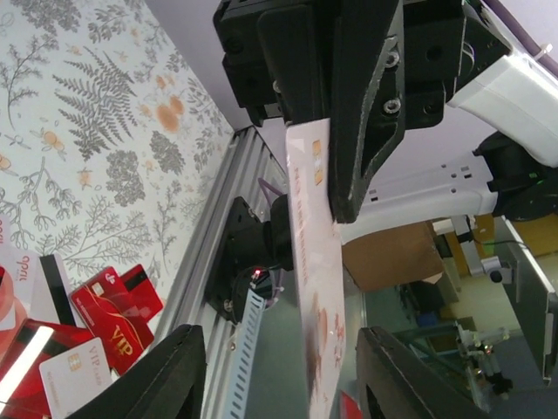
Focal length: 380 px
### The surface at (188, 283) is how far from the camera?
approximately 0.446 m

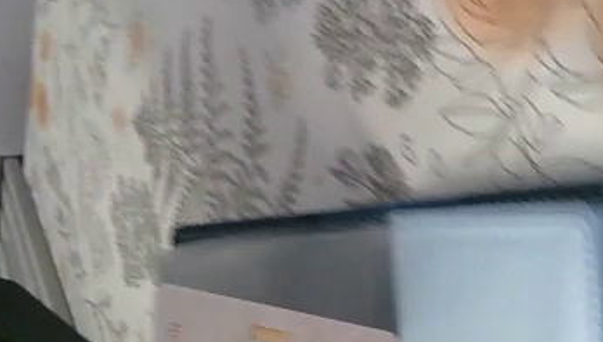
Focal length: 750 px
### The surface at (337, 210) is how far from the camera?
approximately 0.183 m

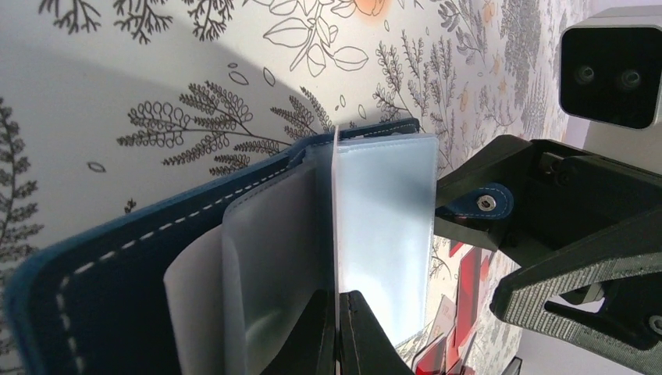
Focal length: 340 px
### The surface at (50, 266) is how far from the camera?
approximately 0.062 m

